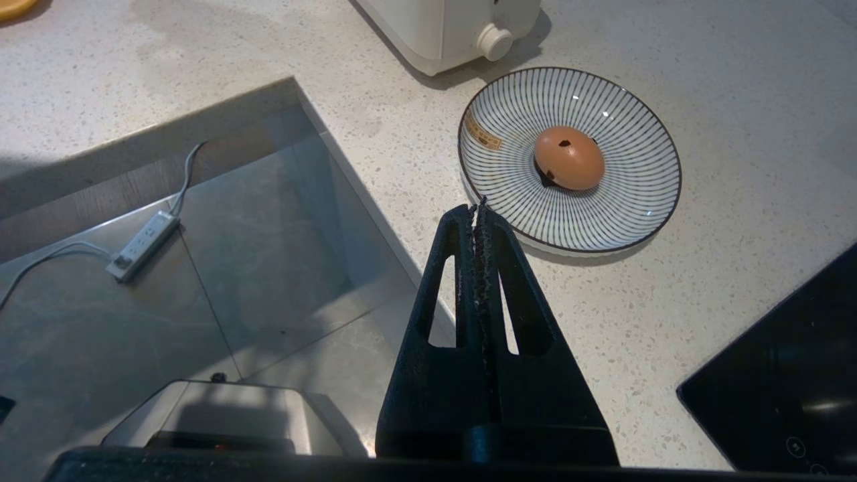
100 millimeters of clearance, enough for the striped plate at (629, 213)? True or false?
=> false
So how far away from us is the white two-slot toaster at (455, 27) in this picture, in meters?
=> I'd estimate 0.34 meters.
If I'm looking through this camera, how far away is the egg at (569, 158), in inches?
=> That's 13 inches.
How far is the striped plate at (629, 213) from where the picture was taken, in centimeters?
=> That's 35 centimeters.
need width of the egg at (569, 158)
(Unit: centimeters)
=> I'd estimate 5 centimeters.
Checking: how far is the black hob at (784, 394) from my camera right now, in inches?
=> That's 11 inches.
